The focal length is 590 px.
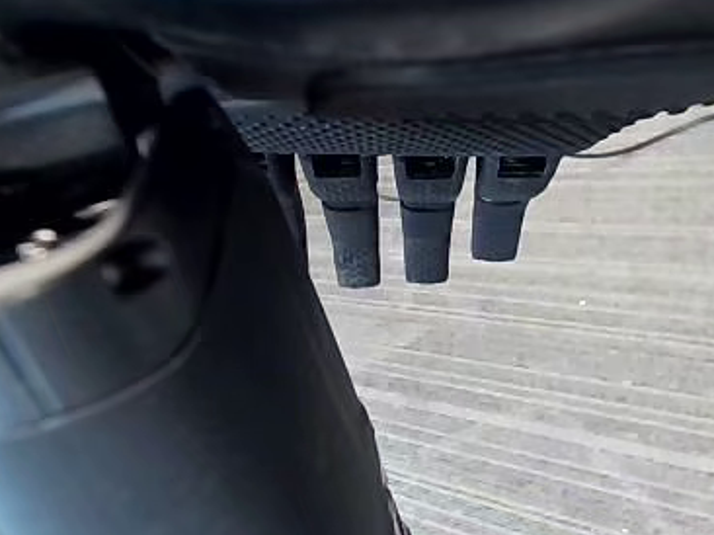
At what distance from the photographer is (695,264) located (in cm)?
61.3

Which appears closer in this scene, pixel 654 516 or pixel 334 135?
pixel 334 135

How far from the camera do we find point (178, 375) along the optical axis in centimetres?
5.7

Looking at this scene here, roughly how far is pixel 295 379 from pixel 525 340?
0.697m

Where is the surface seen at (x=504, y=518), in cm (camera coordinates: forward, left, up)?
(73.2, -18.3, -30.7)

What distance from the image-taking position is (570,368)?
2.254 feet

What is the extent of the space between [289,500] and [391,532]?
0.028 m

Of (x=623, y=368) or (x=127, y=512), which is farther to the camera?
(x=623, y=368)

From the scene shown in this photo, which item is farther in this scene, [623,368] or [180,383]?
[623,368]

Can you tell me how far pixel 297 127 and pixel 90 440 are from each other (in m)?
0.046

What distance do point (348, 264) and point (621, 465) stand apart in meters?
0.603

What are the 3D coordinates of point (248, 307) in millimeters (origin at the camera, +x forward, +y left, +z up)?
(62, 11, -4)

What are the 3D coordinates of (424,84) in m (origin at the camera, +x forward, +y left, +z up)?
(0.064, -0.008, 0.020)

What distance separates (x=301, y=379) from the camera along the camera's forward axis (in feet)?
0.226

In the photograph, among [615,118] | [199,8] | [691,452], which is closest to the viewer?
[199,8]

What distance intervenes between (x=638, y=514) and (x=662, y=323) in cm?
20.8

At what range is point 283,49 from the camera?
5.9 cm

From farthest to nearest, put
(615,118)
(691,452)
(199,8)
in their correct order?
(691,452) > (615,118) > (199,8)

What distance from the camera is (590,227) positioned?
685 mm

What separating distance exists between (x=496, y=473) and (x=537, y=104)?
74.7 cm

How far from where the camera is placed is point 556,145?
0.301 ft

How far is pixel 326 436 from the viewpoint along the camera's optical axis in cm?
7.3

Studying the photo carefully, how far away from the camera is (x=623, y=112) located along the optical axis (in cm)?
7.1
